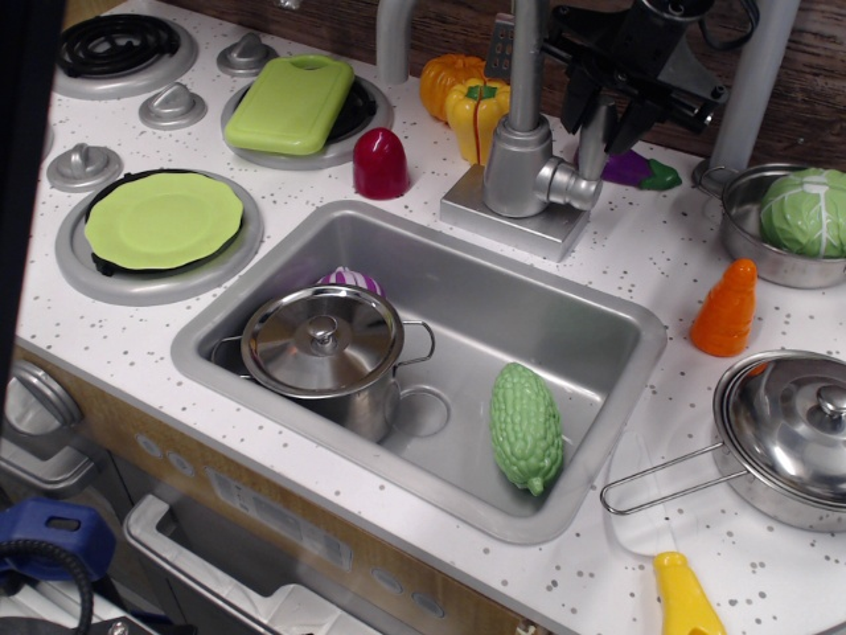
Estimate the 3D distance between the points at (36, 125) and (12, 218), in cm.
1.8
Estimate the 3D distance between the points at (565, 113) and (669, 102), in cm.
5.9
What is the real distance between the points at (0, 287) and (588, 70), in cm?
35.4
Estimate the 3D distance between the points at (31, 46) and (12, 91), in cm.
0.8
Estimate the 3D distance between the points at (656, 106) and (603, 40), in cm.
4.5
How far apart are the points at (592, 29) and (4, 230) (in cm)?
35.5
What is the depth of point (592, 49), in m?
0.437
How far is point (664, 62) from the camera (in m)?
0.413
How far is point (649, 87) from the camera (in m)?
0.441
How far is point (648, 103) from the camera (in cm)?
43.4
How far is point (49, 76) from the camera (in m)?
0.140
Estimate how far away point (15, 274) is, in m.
0.154
